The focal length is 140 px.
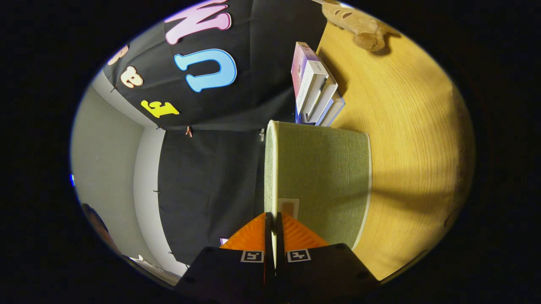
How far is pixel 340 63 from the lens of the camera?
24.4cm

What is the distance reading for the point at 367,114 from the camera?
0.657ft

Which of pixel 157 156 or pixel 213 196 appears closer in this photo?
pixel 213 196

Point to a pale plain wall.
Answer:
[105, 169]

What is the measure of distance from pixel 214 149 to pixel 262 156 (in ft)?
1.400

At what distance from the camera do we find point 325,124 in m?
0.355

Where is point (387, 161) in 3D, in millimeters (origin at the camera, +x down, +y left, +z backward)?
(8, -173, -159)

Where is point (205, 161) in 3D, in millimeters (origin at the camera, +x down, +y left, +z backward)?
(35, 582, -1080)

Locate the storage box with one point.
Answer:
(325, 177)

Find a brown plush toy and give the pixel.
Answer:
(359,23)

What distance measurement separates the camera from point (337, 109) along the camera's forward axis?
28.8 cm

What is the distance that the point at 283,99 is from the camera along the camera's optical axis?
33.17 inches

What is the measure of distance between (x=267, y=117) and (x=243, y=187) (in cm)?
64.0

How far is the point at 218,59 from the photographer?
437 mm

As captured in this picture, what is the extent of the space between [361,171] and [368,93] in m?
0.164

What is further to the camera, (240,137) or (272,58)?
(240,137)

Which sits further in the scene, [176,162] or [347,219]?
[176,162]

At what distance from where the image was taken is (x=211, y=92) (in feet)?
2.317

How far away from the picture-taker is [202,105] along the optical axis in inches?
33.30

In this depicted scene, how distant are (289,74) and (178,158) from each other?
48.50 inches
